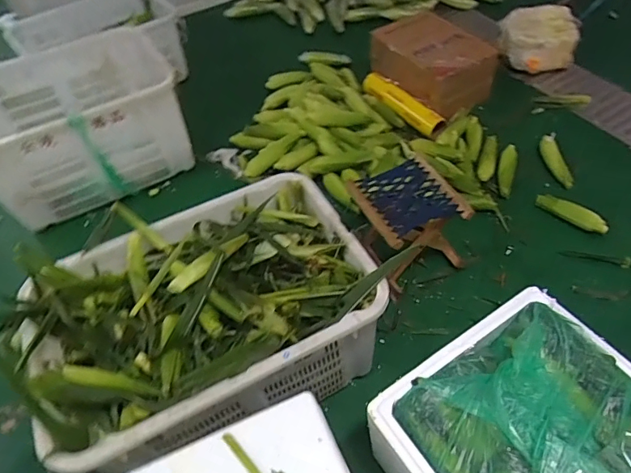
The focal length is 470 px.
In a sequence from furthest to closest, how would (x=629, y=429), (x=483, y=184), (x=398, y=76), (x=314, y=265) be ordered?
(x=398, y=76) > (x=483, y=184) > (x=314, y=265) > (x=629, y=429)

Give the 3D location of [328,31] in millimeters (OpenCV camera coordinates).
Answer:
(74, -1043, 2478)

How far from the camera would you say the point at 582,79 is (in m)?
1.945

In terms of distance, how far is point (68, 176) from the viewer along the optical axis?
1.625 meters

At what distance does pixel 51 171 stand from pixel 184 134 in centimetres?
42.6

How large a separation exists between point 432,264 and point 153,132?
1021 mm

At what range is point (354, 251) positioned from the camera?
1012 mm

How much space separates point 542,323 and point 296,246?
21.84 inches

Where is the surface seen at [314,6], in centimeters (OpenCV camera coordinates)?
(0.4, -122.8, 261.7)

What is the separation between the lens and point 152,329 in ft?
3.273

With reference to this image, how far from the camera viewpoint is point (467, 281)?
4.382 ft

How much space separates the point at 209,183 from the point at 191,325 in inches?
38.25

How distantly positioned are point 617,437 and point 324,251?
0.673 meters

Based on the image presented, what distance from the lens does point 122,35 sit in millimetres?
1700

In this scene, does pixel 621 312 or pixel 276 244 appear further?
pixel 621 312

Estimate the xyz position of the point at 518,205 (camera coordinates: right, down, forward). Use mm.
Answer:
(683, -102, 1522)

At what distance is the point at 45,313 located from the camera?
0.974m

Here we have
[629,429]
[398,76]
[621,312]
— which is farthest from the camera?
[398,76]

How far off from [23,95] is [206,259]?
126.1 cm

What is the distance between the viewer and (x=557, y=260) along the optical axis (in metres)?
1.358

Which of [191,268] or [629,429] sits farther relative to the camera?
[191,268]

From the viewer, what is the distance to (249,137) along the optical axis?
1868 millimetres

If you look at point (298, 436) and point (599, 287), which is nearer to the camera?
point (298, 436)
